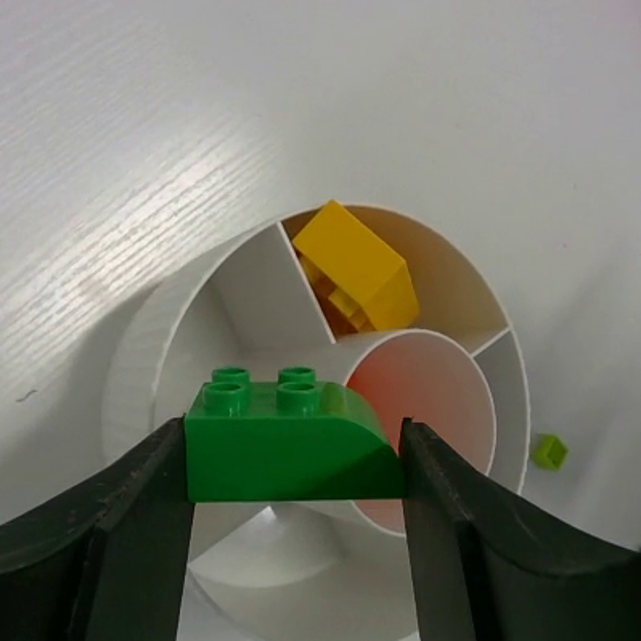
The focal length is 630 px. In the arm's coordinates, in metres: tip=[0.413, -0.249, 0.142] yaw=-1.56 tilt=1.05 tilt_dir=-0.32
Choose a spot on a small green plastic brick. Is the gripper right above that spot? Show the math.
Small green plastic brick: at (298, 437)
Going straight down, the gripper lands at: (298, 435)
Offset right in the image ≈ -0.008 m
Offset up in the image ≈ 0.000 m
Image right, in the arm's axes = (cos(yaw), sin(yaw)) = (cos(-1.56), sin(-1.56)) = (0.011, -1.000)
Image up, in the arm's axes = (-sin(yaw), cos(yaw)) = (1.000, 0.011)
Move = offset right · image right + offset up · image up = -0.008 · (0.011, -1.000) + 0.000 · (1.000, 0.011) = (0.000, 0.008) m
New position = tip + move = (0.413, -0.249) + (0.000, 0.008) = (0.413, -0.241) m
Length of the move = √(0.000² + 0.008²) = 0.008 m
Lined up (within 0.02 m)? 0.008 < 0.02, so yes
